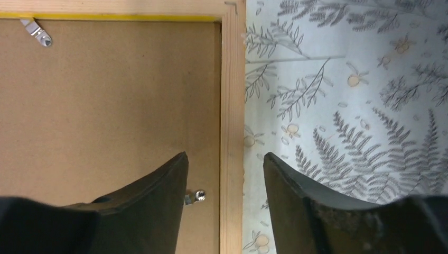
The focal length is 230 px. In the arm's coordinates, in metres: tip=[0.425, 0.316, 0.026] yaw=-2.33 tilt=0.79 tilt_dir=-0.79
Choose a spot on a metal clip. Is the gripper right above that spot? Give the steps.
Metal clip: pixel (38, 33)
Spot straight below the gripper: (224, 154)
Error right in the picture ≈ -0.120 m
Error up in the picture ≈ 0.082 m
Picture right, in the arm's axes = (cos(yaw), sin(yaw)) = (cos(-2.33), sin(-2.33)) = (-0.688, -0.725)
Picture up, in the arm's axes = (-sin(yaw), cos(yaw)) = (0.725, -0.688)
Move = error right × picture right + error up × picture up = -0.120 × (-0.688, -0.725) + 0.082 × (0.725, -0.688) = (0.142, 0.031) m
New position = tip + move = (0.425, 0.316) + (0.142, 0.031) = (0.567, 0.347) m
Length of the move = √(0.142² + 0.031²) = 0.145 m
Lined up (within 0.02 m)? 0.145 ≥ 0.02, so no
